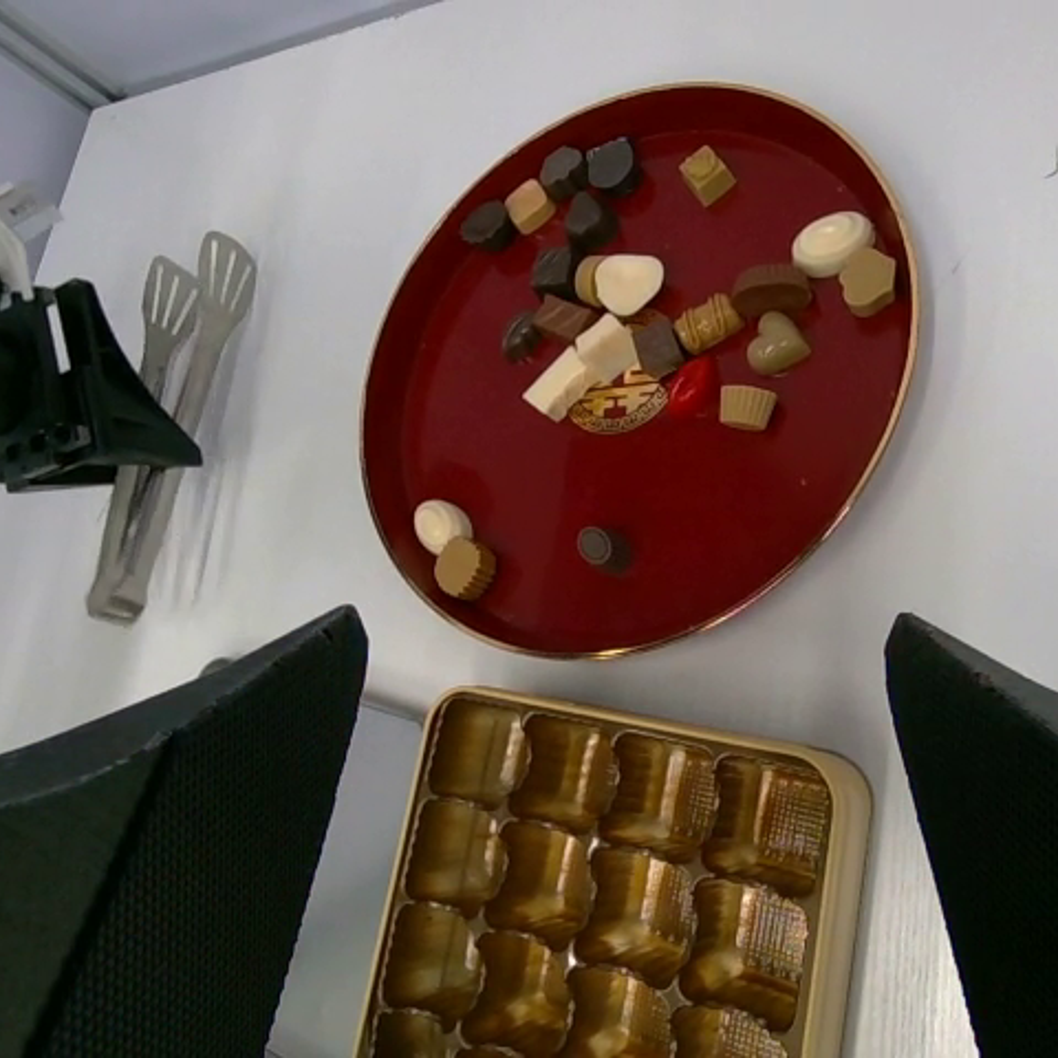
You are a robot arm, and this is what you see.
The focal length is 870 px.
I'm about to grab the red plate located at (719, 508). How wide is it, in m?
0.296 m
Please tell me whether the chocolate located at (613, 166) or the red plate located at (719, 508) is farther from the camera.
The chocolate
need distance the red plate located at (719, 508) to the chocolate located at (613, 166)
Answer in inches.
8.0 in
